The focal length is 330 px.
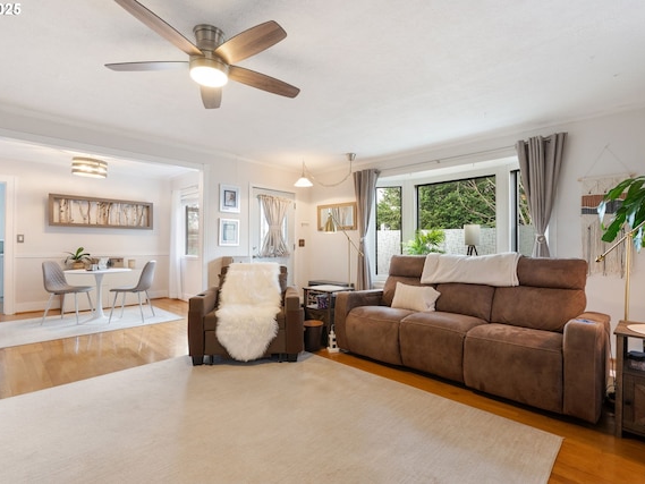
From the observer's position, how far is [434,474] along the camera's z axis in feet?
5.23

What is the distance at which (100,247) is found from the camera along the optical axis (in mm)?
6276

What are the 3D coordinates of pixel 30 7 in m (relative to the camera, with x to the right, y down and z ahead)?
(-1.66, -1.33, 1.95)

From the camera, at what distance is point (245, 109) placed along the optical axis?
3.38 meters

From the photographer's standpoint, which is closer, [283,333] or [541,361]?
[541,361]

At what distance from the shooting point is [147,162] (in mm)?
4415

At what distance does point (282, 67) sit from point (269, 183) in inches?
123

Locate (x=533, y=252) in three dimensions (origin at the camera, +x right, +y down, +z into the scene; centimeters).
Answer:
(235, 11, 364)

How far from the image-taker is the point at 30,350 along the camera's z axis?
3.54 metres

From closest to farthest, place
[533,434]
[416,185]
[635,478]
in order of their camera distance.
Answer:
[635,478] → [533,434] → [416,185]

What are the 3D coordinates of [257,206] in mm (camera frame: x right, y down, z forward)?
(-1041, -573, 5476)

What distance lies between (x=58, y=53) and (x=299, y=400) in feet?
9.82

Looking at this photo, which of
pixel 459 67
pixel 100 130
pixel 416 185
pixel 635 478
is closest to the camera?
pixel 635 478

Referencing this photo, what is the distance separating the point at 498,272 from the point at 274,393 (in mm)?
2222

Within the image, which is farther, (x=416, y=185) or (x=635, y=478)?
(x=416, y=185)

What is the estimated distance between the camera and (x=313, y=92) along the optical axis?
296 centimetres

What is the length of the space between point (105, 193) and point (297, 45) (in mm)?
5622

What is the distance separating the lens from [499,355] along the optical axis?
2328mm

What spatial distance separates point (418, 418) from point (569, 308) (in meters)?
1.54

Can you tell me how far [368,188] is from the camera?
512cm

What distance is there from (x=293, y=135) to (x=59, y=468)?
3.59 meters

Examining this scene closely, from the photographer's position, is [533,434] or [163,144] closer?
[533,434]

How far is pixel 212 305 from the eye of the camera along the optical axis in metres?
3.42
